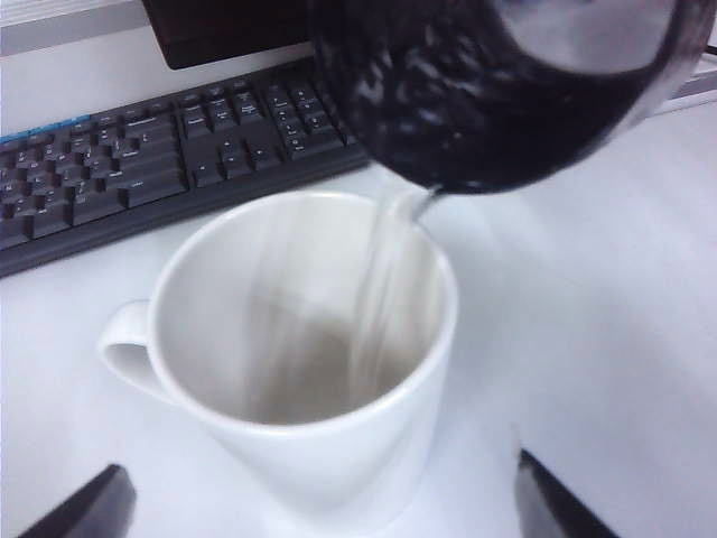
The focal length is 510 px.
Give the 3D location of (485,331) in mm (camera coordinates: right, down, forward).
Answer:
(63, 33, 272)

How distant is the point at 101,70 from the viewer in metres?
0.385

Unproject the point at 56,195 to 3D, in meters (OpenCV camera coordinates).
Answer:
(-0.200, -0.048, 0.328)

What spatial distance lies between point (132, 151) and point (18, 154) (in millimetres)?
87

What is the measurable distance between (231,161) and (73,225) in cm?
10.3

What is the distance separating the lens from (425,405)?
140 mm

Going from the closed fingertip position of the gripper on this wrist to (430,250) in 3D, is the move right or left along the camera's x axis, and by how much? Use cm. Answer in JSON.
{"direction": "right", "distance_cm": 2.7}

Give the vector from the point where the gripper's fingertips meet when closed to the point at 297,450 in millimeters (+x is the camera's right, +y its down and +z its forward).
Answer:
(-7, 4, 25)

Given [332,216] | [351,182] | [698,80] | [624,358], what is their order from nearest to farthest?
[332,216], [624,358], [351,182], [698,80]

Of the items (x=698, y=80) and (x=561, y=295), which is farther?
(x=698, y=80)

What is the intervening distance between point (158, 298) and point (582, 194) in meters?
0.280

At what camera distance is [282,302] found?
0.195 meters

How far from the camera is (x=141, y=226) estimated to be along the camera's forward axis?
32.7 cm

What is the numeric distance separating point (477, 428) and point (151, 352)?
0.160 meters

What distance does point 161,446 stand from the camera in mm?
244

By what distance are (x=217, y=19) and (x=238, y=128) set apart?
0.078 metres

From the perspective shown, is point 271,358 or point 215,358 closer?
point 215,358

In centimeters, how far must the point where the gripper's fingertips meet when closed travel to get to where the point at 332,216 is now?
9.2

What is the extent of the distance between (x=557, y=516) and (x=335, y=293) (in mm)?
129

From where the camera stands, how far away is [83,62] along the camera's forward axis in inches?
14.86

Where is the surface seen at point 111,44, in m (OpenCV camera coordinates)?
(-0.188, -0.166, 0.375)

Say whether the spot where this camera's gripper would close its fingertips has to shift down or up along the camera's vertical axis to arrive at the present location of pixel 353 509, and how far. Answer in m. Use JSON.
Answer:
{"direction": "down", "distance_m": 0.045}

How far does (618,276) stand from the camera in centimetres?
28.8

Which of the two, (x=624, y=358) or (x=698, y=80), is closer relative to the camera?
(x=624, y=358)

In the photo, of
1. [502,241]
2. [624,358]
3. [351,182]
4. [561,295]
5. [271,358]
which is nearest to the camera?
[271,358]

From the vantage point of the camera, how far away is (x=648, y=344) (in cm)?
25.9

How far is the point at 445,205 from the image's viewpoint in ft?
1.102
